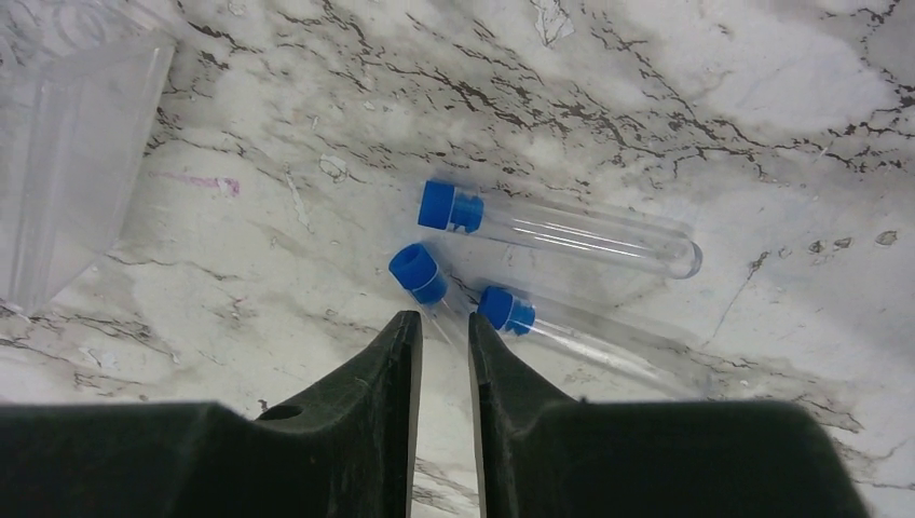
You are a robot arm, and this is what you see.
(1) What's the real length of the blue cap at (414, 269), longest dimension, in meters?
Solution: The longest measurement of the blue cap at (414, 269) is around 0.020 m.
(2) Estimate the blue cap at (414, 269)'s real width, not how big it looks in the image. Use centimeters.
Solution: The real width of the blue cap at (414, 269) is roughly 1.2 cm.
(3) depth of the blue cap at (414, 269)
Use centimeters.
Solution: The blue cap at (414, 269) sits 14.1 cm from the camera.
